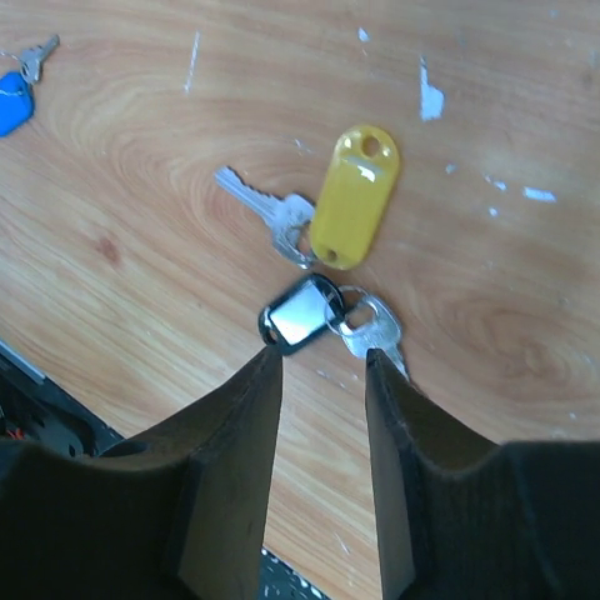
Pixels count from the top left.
Do you agree or disagree: the gripper isn't to the right of the plain silver key at <31, 56> in the wrist camera image.
disagree

If image x increased to the left instead, would the x of the blue-tagged key at <6, 106> minus the x of the yellow-tagged key at <365, 161> be positive or negative?
positive

Sweeping the yellow-tagged key at <365, 161> farther from the blue-tagged key at <6, 106>: fingers go on which side of the yellow-tagged key at <365, 161>, right or left, in the camera view?
left

Should a stitched panorama frame go on the right or left edge to reveal more space on the plain silver key at <31, 56>'s side of the gripper?
left

